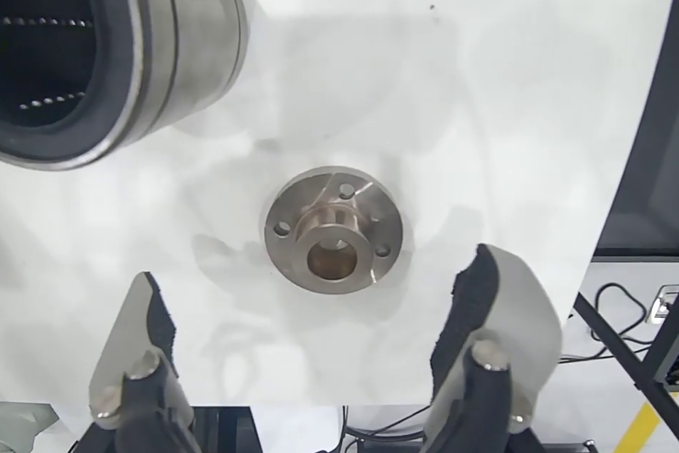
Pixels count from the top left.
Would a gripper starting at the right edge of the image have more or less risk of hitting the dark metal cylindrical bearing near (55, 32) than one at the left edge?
less
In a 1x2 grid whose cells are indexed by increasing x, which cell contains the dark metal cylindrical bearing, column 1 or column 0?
column 0
